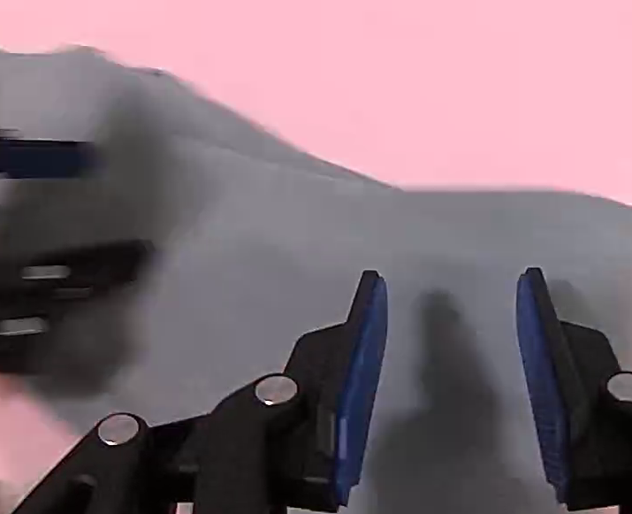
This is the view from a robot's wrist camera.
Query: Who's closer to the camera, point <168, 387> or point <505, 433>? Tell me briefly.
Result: point <505, 433>
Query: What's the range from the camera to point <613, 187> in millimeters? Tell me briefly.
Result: Around 194 mm.
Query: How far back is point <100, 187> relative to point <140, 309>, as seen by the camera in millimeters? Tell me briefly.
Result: Looks like 44 mm.
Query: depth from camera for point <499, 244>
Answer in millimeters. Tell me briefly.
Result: About 196 mm.
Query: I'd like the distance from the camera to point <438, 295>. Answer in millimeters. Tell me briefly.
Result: Around 189 mm.
